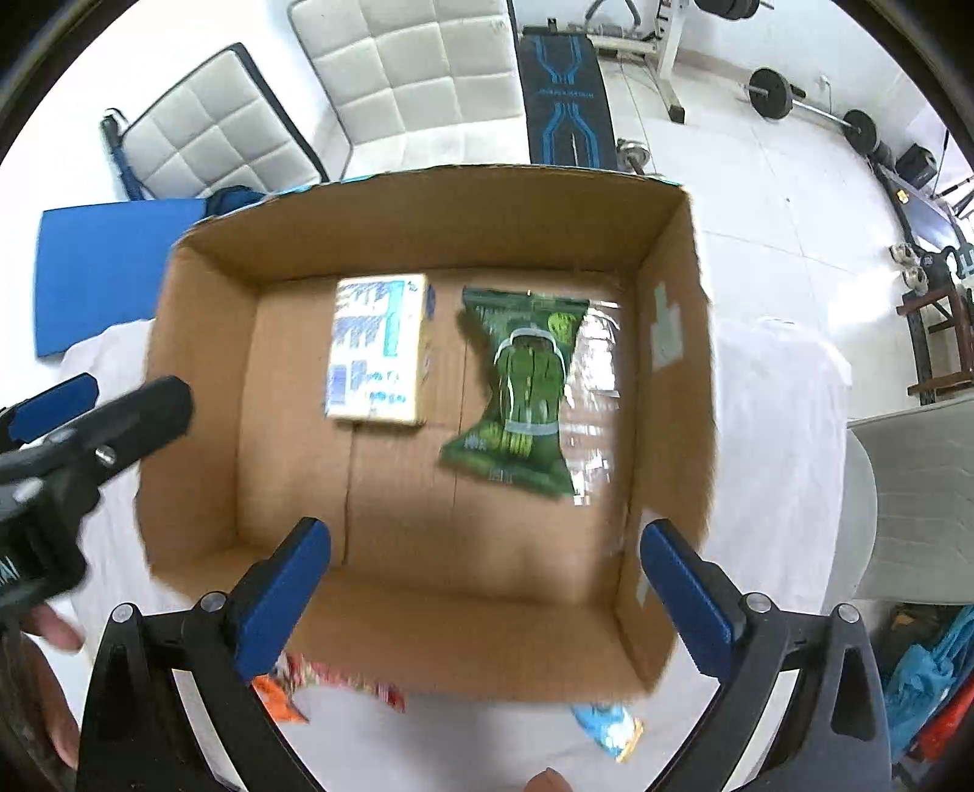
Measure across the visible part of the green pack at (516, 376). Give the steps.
Actual span ≈ 11.9 cm
Edge pixels: (506, 481), (525, 293)
Apparent span = √((525 - 506)² + (481 - 293)²) = 189 px
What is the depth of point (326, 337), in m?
0.281
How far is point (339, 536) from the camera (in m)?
0.266
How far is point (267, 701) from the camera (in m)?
0.234
